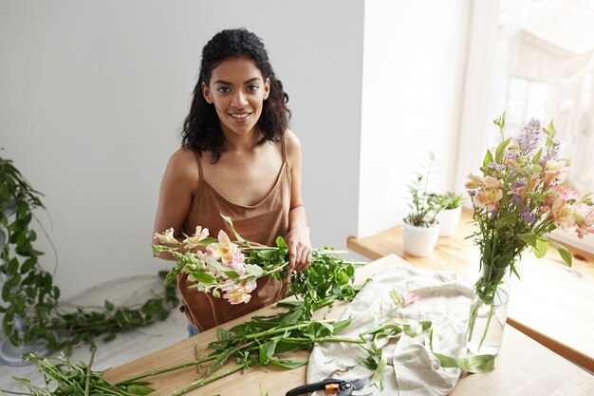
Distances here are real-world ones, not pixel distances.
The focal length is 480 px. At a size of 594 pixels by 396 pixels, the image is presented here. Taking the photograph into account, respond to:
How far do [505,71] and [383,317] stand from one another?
1036 mm

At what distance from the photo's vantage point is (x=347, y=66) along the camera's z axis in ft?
4.78

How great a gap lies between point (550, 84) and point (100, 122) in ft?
5.30

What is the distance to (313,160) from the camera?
5.79ft

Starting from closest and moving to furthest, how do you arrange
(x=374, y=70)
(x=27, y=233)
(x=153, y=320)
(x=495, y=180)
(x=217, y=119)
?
(x=495, y=180), (x=217, y=119), (x=374, y=70), (x=27, y=233), (x=153, y=320)

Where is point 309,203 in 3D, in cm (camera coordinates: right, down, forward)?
(5, 2, 185)

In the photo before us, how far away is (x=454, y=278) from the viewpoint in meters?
1.06

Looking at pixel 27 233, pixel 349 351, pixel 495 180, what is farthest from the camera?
pixel 27 233

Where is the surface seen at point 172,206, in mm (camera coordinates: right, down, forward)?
(-264, 18, 1005)

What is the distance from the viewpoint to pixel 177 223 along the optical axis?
1.03 metres

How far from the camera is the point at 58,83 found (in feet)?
5.77

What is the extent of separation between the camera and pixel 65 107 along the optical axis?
180 cm

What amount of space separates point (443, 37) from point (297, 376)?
3.90 feet

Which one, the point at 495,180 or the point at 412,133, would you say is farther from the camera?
the point at 412,133

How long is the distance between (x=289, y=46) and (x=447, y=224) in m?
0.82

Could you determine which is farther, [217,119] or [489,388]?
[217,119]

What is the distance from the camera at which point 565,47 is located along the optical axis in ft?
4.60

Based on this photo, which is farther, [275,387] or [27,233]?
[27,233]

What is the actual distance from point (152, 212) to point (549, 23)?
166 centimetres

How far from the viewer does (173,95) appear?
6.42 ft

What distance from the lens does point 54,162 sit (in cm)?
185

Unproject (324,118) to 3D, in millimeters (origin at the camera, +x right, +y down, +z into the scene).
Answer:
(96, -275, 1639)

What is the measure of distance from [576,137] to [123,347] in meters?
1.83
